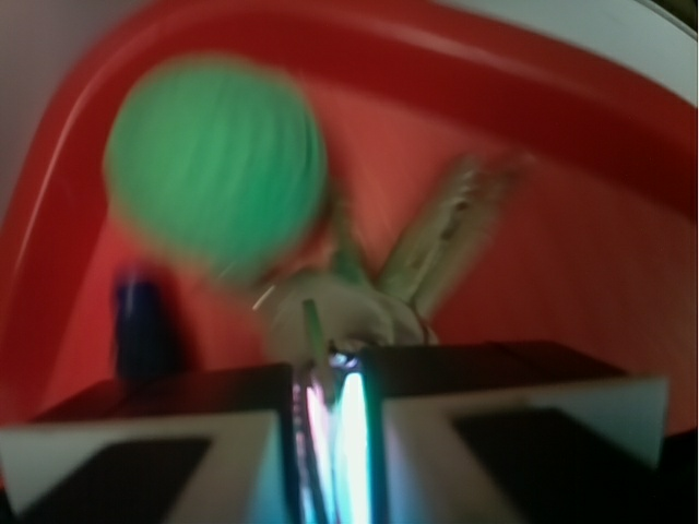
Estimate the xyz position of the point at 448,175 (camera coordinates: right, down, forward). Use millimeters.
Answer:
(30, -24, 92)

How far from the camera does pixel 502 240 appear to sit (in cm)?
9.0

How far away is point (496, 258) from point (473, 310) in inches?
0.57

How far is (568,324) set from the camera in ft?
0.283

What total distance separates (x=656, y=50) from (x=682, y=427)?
100mm

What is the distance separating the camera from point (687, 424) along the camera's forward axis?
0.260 feet

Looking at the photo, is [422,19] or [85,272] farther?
[85,272]

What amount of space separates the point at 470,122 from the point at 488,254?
34 millimetres

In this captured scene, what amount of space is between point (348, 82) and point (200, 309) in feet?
0.245

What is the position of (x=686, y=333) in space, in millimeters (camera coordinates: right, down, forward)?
(88, 17, 80)

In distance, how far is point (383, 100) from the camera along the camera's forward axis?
0.096 m

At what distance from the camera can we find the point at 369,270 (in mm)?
95

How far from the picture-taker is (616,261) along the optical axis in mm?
84

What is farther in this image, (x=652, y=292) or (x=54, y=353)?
(x=54, y=353)

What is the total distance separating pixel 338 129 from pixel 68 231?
0.083 meters

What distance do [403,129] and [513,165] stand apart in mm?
30

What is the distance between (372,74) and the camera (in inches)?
3.61

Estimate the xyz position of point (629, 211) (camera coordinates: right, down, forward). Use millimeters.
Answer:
(74, -14, 84)

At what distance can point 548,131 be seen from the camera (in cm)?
8.5

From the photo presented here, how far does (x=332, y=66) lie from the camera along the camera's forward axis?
0.094 metres
